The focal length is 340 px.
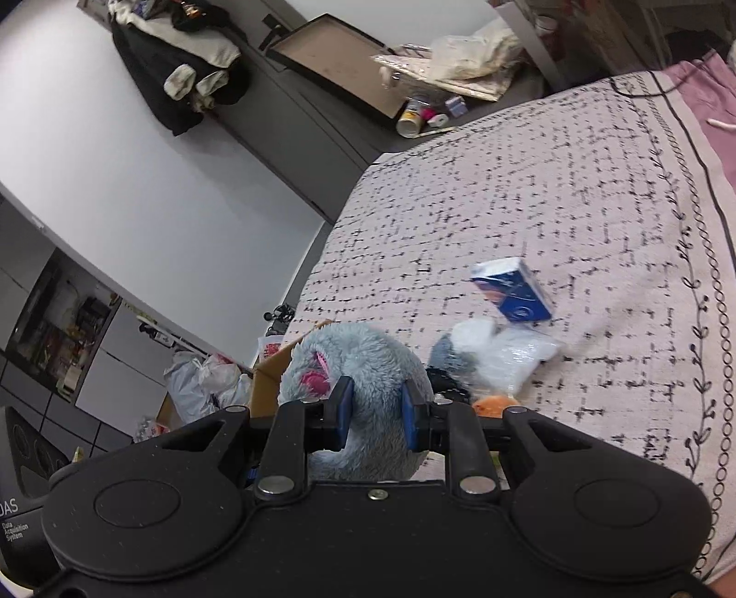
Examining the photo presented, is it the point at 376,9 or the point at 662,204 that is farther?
the point at 376,9

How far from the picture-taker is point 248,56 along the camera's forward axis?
1.040m

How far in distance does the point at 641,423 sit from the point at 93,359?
2.728 meters

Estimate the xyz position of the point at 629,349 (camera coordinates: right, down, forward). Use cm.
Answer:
(20.6, 3.8, 22.4)

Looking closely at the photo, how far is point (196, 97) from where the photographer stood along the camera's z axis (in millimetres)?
1059

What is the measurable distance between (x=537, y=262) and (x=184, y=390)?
1612 mm

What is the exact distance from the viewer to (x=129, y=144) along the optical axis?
1081mm

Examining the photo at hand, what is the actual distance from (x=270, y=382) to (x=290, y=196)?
147.1 cm

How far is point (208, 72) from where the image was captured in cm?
94.7

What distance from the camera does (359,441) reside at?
128 mm

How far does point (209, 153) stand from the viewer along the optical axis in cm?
138.7

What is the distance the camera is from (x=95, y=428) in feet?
6.570

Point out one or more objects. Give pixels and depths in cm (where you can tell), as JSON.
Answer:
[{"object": "clear plastic bag", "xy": [510, 353]}, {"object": "orange burger plush", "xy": [494, 404], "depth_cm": 25.3}, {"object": "box", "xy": [275, 368]}, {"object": "dark cabinet", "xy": [294, 134], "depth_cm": 138.4}, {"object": "blue carton", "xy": [513, 294], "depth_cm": 28.3}, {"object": "plush toy", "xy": [363, 363], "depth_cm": 14.3}]

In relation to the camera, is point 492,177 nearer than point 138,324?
Yes

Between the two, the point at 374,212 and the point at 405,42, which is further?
the point at 405,42

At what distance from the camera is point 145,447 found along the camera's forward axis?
59 millimetres

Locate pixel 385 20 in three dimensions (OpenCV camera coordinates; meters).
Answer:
(0.025, -0.902, 0.824)

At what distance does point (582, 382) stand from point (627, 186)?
0.747ft
